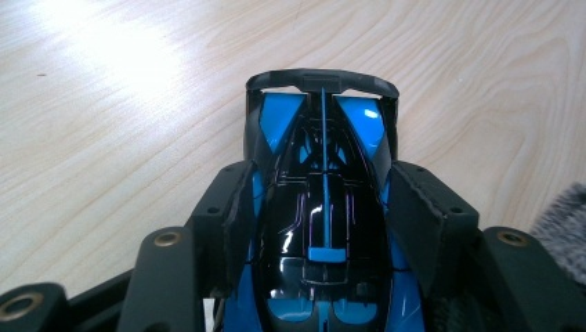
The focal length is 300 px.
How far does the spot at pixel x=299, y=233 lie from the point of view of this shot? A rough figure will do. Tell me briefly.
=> About 87 mm from the camera.
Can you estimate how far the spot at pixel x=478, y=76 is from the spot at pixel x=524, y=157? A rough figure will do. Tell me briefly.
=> Looks like 66 mm.
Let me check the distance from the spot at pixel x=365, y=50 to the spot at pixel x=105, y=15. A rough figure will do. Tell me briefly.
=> It comes to 189 mm.
